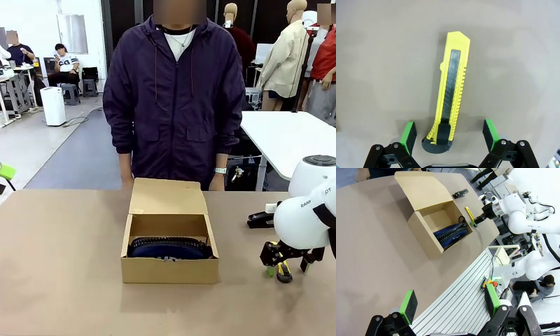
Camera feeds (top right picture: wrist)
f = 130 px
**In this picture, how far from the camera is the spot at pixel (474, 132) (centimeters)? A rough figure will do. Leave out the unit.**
15

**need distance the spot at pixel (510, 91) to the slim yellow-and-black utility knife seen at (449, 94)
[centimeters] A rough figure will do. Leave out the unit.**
7

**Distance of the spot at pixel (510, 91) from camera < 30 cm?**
yes

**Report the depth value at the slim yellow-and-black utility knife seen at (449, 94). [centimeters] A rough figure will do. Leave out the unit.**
13

